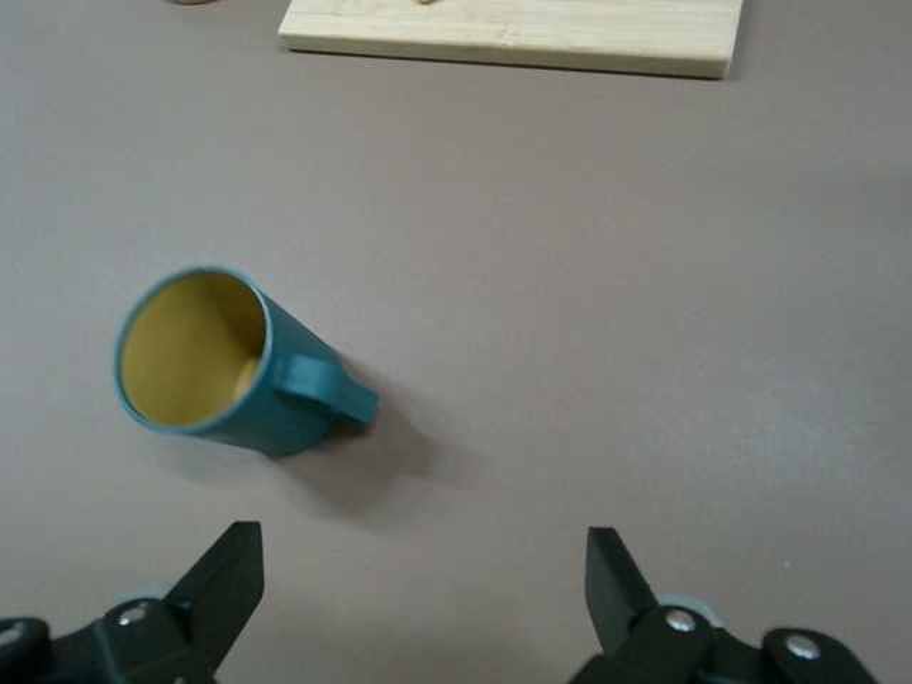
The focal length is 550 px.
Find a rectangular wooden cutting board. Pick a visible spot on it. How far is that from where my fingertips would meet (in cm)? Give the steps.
Where the fingertips would meet: at (425, 557), depth ≈ 16.4 cm
Rectangular wooden cutting board: at (637, 36), depth ≈ 35.5 cm
Forward = object depth - fingertip depth = 35.5 - 16.4 = 19.1 cm
Right of the fingertips ≈ 12.5 cm
Down from the fingertips ≈ -26.4 cm
Straight-line distance = √(forward² + right² + down²) = √(19.1² + 12.5² + (-26.4)²) = 34.9 cm
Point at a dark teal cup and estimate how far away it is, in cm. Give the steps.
Location: (214, 364)
Edges: (138, 305), (310, 447)
Apparent size = √((310 - 138)² + (447 - 305)²) = 223 px
Actual size ≈ 11.5 cm
Depth = focal length × actual size / apparent size = 550 × 11.5 / 223 = 28.4 cm
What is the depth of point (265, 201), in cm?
39.3
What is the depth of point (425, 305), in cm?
34.1
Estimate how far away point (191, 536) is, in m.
0.323
